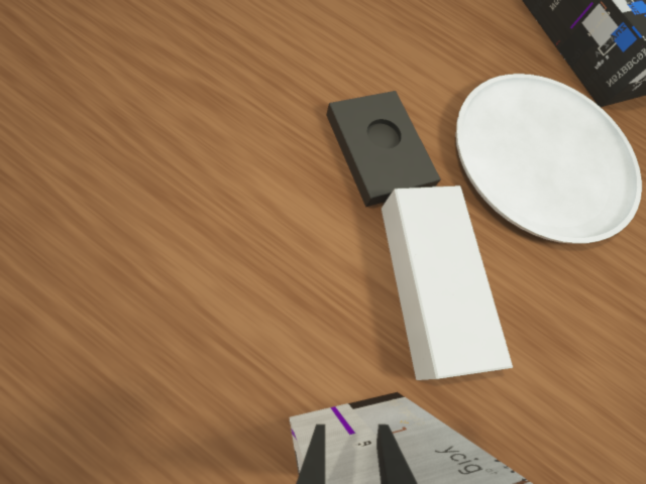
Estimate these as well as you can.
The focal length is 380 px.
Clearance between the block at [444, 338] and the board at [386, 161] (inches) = 0.2
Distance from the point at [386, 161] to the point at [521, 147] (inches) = 5.4
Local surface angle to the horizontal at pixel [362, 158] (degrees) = 0
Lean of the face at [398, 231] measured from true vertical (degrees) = 1
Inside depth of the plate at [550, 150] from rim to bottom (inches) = 0.5
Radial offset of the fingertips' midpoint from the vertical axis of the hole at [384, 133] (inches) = 8.5
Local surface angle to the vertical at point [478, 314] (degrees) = 90
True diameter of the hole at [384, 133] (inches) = 1.1
